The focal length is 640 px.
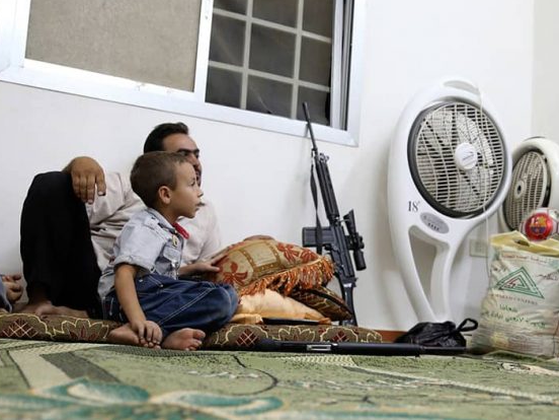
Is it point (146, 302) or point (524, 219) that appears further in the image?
point (524, 219)

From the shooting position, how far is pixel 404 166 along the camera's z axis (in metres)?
2.60

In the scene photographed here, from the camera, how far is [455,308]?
113 inches

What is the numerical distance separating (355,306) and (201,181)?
0.84 meters

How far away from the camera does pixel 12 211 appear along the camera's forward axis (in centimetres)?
232

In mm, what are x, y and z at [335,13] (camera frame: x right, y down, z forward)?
(266, -897, 3012)

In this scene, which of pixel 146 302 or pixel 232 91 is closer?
pixel 146 302

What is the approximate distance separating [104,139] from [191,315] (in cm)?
100

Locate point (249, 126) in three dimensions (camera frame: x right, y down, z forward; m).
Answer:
(-0.11, -0.34, 2.67)

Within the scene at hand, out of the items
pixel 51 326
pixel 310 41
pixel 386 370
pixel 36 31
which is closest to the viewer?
pixel 386 370

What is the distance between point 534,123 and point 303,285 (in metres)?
1.88

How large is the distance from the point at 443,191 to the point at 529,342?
30.3 inches

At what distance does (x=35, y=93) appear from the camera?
239cm

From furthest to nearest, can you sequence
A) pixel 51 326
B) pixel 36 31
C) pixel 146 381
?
1. pixel 36 31
2. pixel 51 326
3. pixel 146 381

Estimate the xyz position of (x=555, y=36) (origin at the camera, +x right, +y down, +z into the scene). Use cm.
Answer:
(142, -90, 322)

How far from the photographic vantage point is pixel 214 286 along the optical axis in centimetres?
177

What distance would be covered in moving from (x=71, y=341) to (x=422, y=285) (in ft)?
5.45

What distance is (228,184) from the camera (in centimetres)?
262

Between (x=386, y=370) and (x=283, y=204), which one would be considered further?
(x=283, y=204)

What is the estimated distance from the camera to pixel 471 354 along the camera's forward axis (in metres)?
2.29

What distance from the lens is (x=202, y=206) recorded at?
2425 millimetres

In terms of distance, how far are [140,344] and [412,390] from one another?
0.88m

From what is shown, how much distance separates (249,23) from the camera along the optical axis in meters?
2.84
